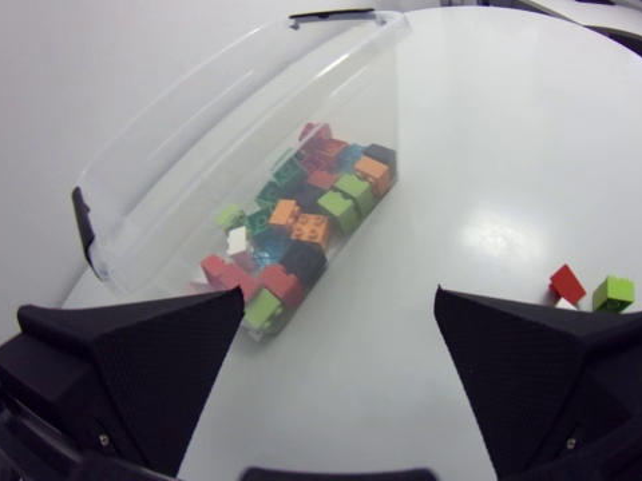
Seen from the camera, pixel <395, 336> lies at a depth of 0.237 meters.
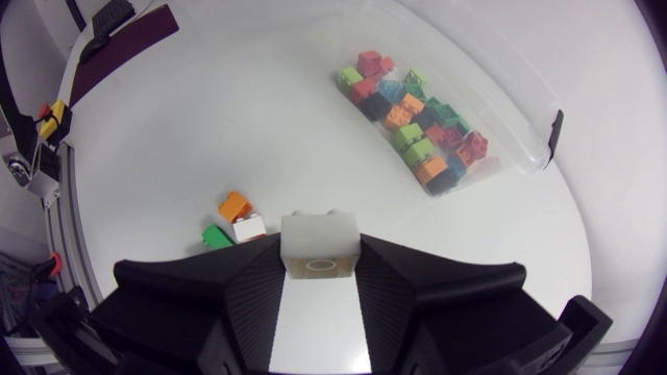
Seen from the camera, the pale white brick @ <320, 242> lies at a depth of 0.088 meters.
